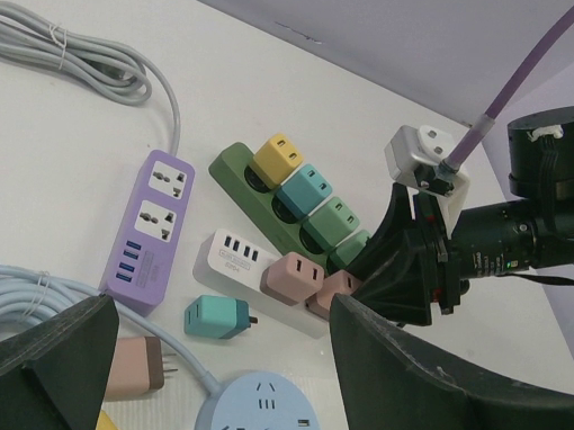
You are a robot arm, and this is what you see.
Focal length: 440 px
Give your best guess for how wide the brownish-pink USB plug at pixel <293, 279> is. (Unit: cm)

4.9 cm, roughly.

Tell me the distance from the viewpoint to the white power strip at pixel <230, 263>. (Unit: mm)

Close to 413 mm.

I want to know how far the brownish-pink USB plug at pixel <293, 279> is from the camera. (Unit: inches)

The brownish-pink USB plug at pixel <293, 279> sits about 15.8 in away.

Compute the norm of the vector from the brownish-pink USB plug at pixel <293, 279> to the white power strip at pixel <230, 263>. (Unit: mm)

60 mm

